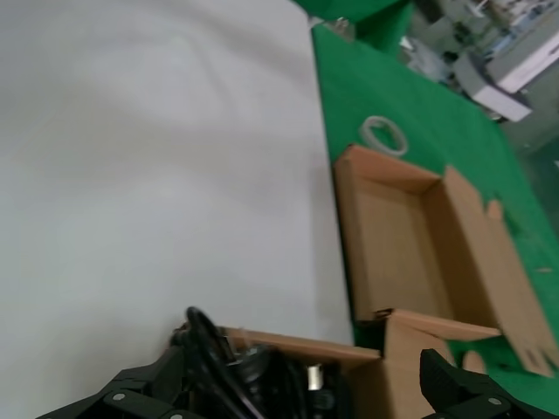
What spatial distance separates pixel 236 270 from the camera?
0.345 metres

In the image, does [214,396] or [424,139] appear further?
[424,139]

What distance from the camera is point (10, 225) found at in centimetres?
27.1

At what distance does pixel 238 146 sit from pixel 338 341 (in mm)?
261

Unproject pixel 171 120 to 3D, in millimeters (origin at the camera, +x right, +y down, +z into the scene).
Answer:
(-131, -110, 408)

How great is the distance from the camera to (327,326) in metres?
0.360

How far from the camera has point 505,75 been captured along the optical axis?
8.684 feet

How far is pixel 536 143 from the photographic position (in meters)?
3.253

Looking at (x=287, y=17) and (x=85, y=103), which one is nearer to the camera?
(x=85, y=103)

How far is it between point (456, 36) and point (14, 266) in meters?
4.571

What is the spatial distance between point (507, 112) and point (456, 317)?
9.748ft

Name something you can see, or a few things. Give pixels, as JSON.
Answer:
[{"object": "cord", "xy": [253, 375]}]

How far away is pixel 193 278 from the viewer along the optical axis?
12.58 inches

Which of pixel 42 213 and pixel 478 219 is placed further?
pixel 478 219

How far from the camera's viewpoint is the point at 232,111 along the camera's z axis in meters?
0.468

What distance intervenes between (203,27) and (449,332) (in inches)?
22.00

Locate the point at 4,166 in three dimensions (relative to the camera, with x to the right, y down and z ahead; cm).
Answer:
(-23.9, -3.9, 29.2)

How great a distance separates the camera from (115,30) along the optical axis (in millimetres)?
444
